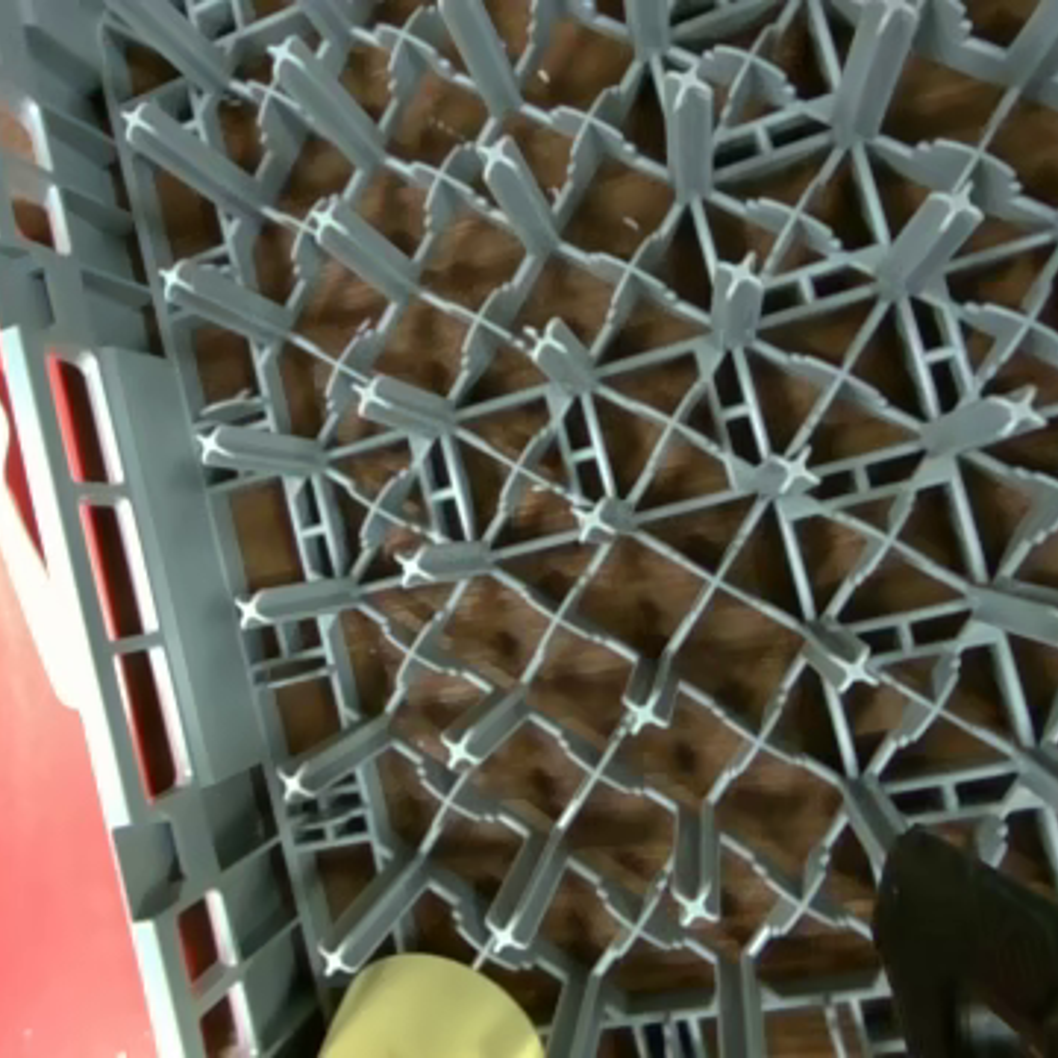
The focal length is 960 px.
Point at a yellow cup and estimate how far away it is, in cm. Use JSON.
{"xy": [430, 1012], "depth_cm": 31.1}
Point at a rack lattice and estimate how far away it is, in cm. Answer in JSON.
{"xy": [671, 442], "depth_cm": 32.6}
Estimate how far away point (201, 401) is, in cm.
38.5
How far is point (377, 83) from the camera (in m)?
0.360
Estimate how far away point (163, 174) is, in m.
0.387
